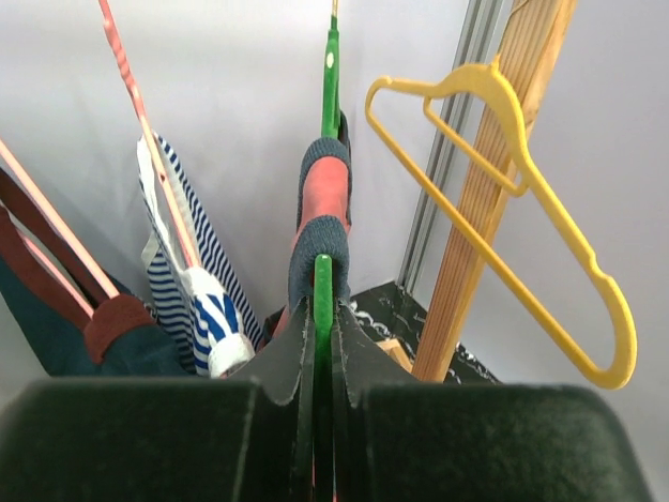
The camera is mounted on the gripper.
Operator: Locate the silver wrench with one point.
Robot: This image doesn't seem to have a silver wrench in it.
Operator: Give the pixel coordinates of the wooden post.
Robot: 535,39
